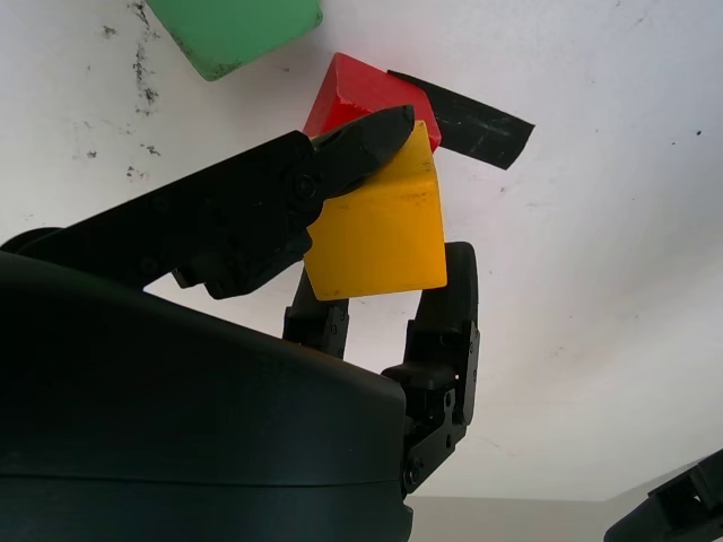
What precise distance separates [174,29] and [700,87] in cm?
24.8

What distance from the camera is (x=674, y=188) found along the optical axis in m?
0.28

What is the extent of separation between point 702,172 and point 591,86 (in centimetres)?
10.7

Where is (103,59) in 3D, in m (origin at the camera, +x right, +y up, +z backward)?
(-0.115, 0.092, -0.188)

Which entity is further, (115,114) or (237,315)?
(237,315)

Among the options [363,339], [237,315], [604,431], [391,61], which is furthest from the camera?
[604,431]

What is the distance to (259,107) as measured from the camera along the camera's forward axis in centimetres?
21.1

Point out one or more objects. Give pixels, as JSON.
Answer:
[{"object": "yellow block", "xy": [379, 232]}]

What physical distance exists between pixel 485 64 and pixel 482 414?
0.40 meters

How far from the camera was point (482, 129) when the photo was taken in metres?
0.23

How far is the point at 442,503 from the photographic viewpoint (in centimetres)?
71.8

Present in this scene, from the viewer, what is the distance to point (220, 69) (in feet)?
0.49

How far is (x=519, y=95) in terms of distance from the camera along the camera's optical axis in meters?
0.22

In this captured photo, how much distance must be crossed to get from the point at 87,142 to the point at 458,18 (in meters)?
0.18

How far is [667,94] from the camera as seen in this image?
8.94 inches

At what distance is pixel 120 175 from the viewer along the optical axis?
0.758 ft

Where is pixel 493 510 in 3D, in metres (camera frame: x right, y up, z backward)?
(0.213, -0.415, -0.768)

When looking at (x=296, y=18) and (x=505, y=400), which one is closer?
(x=296, y=18)
